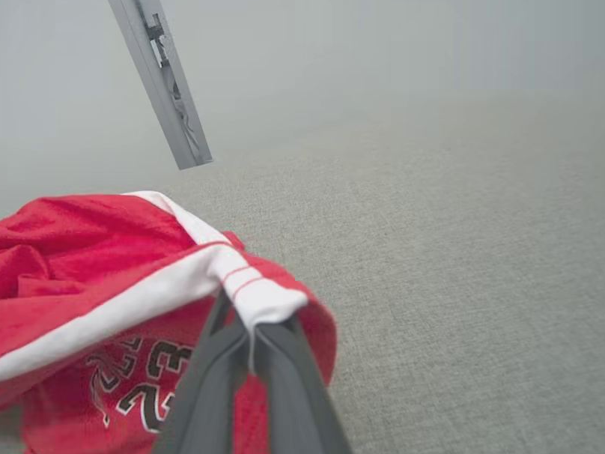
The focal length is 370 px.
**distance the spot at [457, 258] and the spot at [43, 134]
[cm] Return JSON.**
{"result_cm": 70.4}

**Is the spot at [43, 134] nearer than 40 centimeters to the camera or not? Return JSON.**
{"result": false}

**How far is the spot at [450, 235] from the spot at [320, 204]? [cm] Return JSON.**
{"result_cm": 9.1}

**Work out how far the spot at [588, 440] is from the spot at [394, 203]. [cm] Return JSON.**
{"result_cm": 16.5}

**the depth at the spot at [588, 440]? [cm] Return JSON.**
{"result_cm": 13.7}

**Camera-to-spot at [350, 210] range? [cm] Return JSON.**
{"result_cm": 27.1}

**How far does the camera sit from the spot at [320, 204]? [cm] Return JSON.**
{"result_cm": 28.2}

